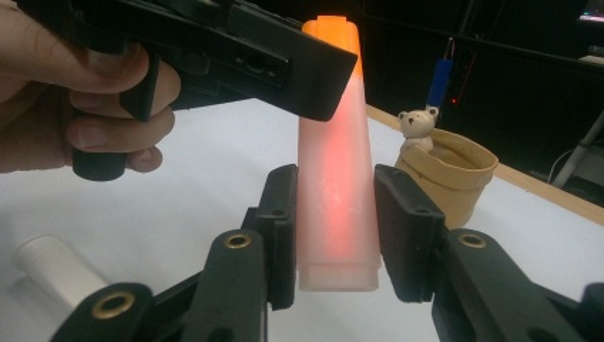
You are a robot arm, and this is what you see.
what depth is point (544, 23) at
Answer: 59.4 inches
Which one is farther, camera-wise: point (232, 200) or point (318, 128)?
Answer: Point (232, 200)
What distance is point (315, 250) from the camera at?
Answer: 3.3 inches
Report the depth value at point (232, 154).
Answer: 14.4 inches
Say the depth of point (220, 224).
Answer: 10.4 inches
